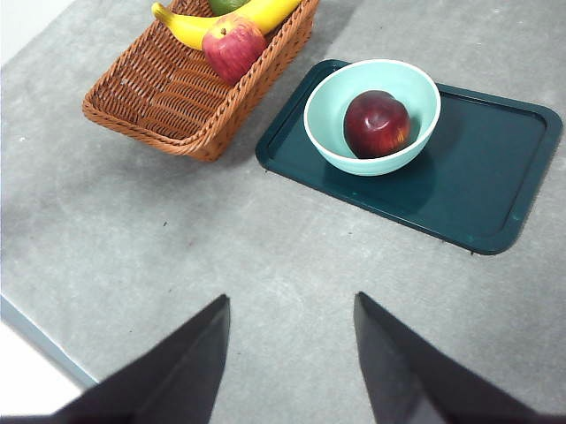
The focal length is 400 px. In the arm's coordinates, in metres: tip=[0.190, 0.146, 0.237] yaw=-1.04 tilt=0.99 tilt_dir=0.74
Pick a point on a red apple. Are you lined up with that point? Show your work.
Red apple: pixel (376, 119)
Where the gripper would land, going straight down: (375, 407)
Offset right in the picture ≈ 0.033 m
Offset up in the picture ≈ 0.221 m
Picture right, in the arm's axes = (cos(yaw), sin(yaw)) = (cos(-1.04), sin(-1.04)) = (0.506, -0.862)
Picture up, in the arm's axes = (-sin(yaw), cos(yaw)) = (0.862, 0.506)
Move = offset right * picture right + offset up * picture up = 0.033 * (0.506, -0.862) + 0.221 * (0.862, 0.506) = (0.207, 0.083) m
New position = tip + move = (0.190, 0.146) + (0.207, 0.083) = (0.397, 0.229) m
Length of the move = sqrt(0.207^2 + 0.083^2) = 0.223 m
Lined up (within 0.02 m)? 0.223 >= 0.02, so no
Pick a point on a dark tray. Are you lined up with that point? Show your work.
Dark tray: pixel (466, 192)
Where the gripper would land, going straight down: (375, 407)
Offset right in the picture ≈ 0.100 m
Offset up in the picture ≈ 0.171 m
Picture right, in the arm's axes = (cos(yaw), sin(yaw)) = (cos(-1.04), sin(-1.04)) = (0.506, -0.862)
Picture up, in the arm's axes = (-sin(yaw), cos(yaw)) = (0.862, 0.506)
Move = offset right * picture right + offset up * picture up = 0.100 * (0.506, -0.862) + 0.171 * (0.862, 0.506) = (0.198, 0.000) m
New position = tip + move = (0.190, 0.146) + (0.198, 0.000) = (0.388, 0.146) m
Length of the move = sqrt(0.198^2 + 0.000^2) = 0.198 m
Lined up (within 0.02 m)? 0.198 >= 0.02, so no
